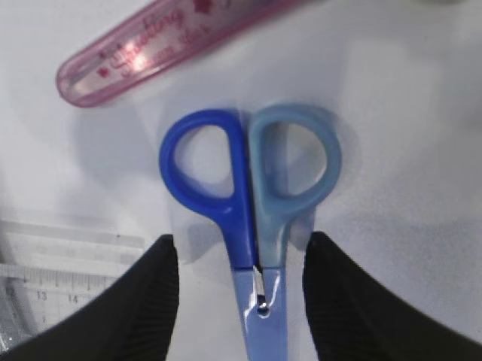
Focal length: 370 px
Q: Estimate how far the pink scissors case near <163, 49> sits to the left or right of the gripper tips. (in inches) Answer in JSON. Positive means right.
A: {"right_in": -0.8}
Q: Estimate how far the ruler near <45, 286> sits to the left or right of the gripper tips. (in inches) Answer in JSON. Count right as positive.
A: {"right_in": -2.4}
